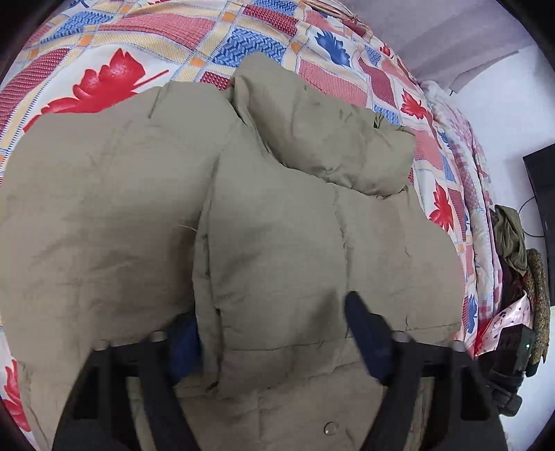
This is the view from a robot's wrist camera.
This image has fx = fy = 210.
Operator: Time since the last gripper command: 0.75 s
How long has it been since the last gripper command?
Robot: It has been 0.75 s since the last gripper command.
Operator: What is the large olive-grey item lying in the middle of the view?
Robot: It looks like a jacket, with its sleeve folded over the front.
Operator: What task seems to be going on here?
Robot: Folding or handling a jacket
Operator: What is the depth value of the point at x=203, y=409? (in m) Return JSON.
Robot: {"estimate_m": 0.09}
Operator: Along the viewing direction, how far away is the khaki padded jacket at pixel x=145, y=208? (in m) Return JSON.
Robot: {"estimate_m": 0.10}
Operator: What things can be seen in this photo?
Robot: Jacket, patterned cloth, gripper fingers, dark cable
